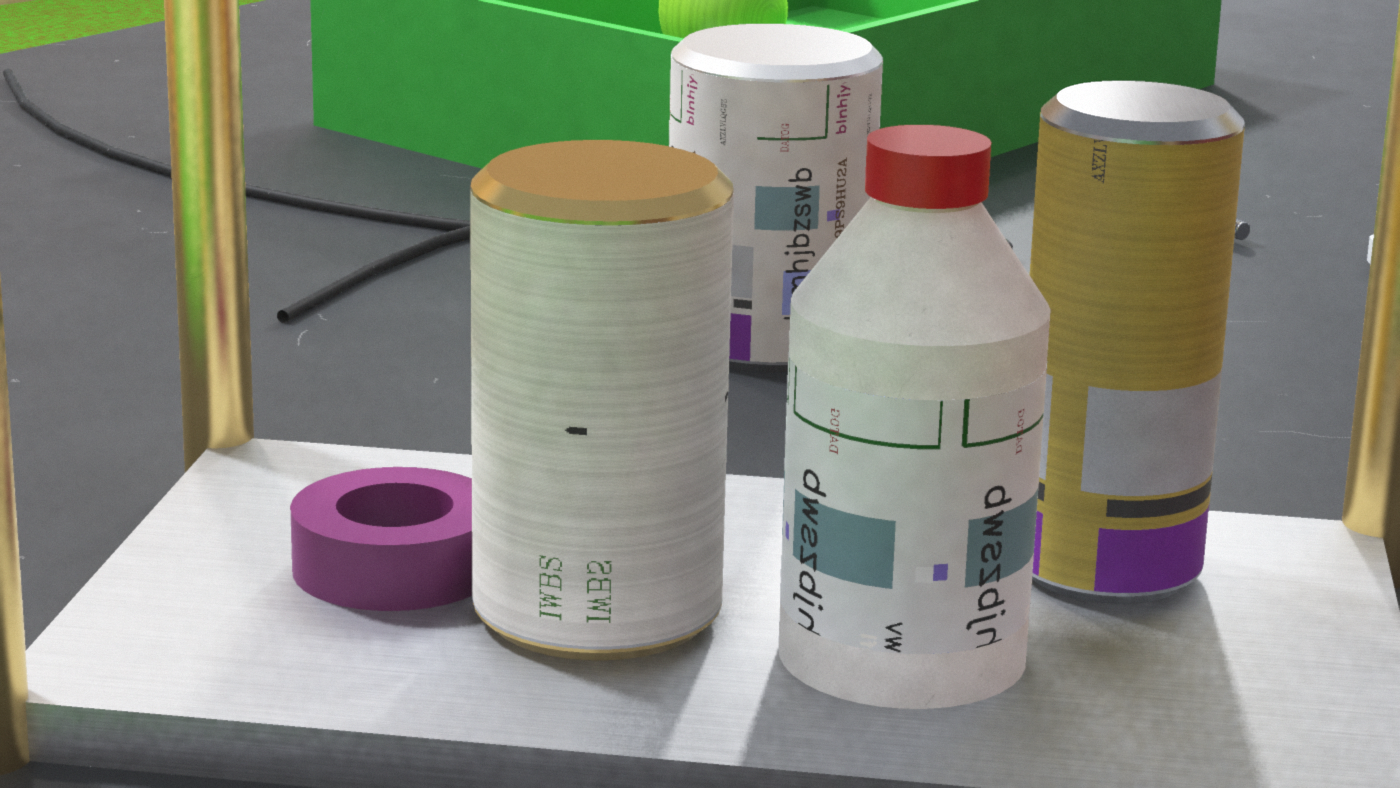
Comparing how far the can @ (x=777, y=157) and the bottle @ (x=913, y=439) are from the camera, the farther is the can.
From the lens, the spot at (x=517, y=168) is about 26.9 inches away.
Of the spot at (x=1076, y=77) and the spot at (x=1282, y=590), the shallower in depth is the spot at (x=1282, y=590).
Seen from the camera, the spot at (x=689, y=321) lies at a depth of 26.5 inches.
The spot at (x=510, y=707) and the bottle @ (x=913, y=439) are 4.7 inches apart.
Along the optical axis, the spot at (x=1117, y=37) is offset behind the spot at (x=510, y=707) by 25.0 inches.
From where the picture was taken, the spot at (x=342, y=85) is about 49.3 inches away.
